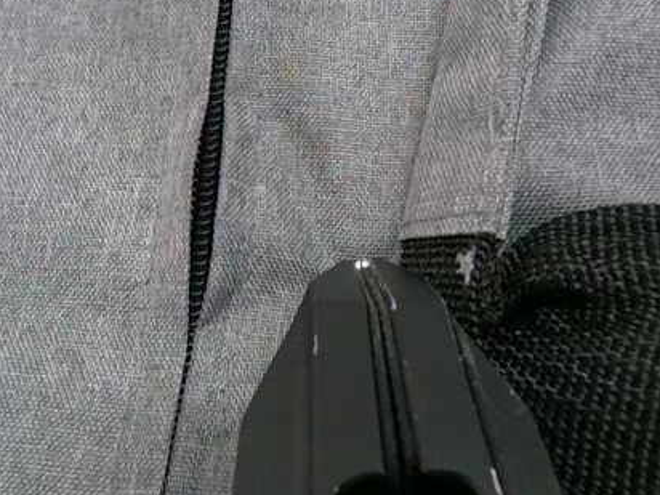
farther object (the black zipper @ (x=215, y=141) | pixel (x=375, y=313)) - the black zipper @ (x=215, y=141)
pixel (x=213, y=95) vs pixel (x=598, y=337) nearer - pixel (x=598, y=337)
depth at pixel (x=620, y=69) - 0.104m
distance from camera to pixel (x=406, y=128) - 0.107m
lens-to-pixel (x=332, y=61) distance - 0.112m
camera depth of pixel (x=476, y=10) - 0.104m
